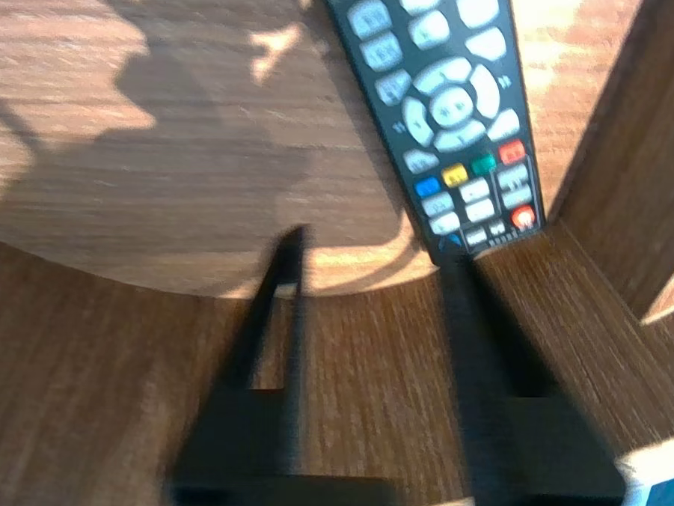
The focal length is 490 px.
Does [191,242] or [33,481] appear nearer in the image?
[33,481]

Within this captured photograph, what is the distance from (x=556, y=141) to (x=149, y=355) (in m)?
0.181

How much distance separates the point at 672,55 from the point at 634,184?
4.1 centimetres

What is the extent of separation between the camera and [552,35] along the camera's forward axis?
0.163 metres

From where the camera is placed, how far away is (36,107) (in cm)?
16.3

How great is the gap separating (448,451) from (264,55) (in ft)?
0.483

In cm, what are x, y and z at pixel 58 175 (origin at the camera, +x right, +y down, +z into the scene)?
(-10.4, -2.9, 18.0)

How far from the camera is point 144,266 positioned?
210 mm

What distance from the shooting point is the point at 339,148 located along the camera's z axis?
18.3 cm

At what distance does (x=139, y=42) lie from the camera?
0.504ft

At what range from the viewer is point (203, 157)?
0.592 ft

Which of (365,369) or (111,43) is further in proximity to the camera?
(365,369)

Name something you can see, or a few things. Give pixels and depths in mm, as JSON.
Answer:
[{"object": "blurred remote", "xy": [446, 113], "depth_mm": 157}]

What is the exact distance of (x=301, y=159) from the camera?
18.4cm

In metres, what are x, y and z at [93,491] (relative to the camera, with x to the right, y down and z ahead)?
(-0.077, 0.075, 0.150)

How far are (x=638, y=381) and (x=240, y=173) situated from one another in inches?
6.12

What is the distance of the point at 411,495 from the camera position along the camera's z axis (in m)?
0.157
